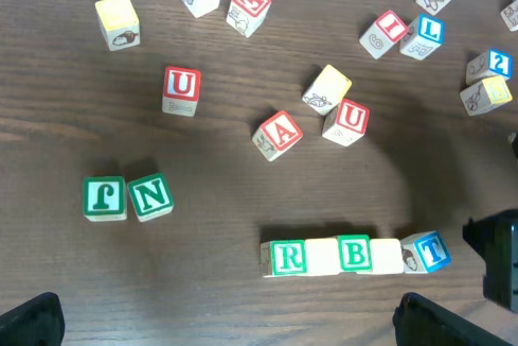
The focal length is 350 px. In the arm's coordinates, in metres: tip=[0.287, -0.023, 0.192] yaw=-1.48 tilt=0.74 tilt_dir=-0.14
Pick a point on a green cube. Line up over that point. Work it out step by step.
Green cube: pixel (149, 189)
Spot straight below the gripper: (174, 292)
Gap right in the image: about -0.025 m
Gap up in the image: about 0.079 m
Image right, in the arm's axes = (cos(yaw), sin(yaw)) = (cos(-1.48), sin(-1.48)) = (0.091, -0.996)
Image up, in the arm's axes = (-sin(yaw), cos(yaw)) = (0.996, 0.091)
Move = gap right * image right + gap up * image up = -0.025 * (0.091, -0.996) + 0.079 * (0.996, 0.091) = (0.076, 0.032) m
Target = tip + move = (0.287, -0.023) + (0.076, 0.032) = (0.363, 0.009) m
Length of the move = sqrt(0.076^2 + 0.032^2) = 0.082 m
Lined up already (within 0.02 m)? 0.082 >= 0.02, so no
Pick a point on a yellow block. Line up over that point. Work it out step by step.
Yellow block: pixel (113, 20)
Spot straight below the gripper: (174, 292)
Gap right in the image: about -0.066 m
Gap up in the image: about 0.224 m
Image right, in the arm's axes = (cos(yaw), sin(yaw)) = (cos(-1.48), sin(-1.48)) = (0.091, -0.996)
Image up, in the arm's axes = (-sin(yaw), cos(yaw)) = (0.996, 0.091)
Move = gap right * image right + gap up * image up = -0.066 * (0.091, -0.996) + 0.224 * (0.996, 0.091) = (0.217, 0.086) m
Target = tip + move = (0.287, -0.023) + (0.217, 0.086) = (0.504, 0.063) m
Length of the move = sqrt(0.217^2 + 0.086^2) = 0.233 m
Lined up already (within 0.02 m)? 0.233 >= 0.02, so no
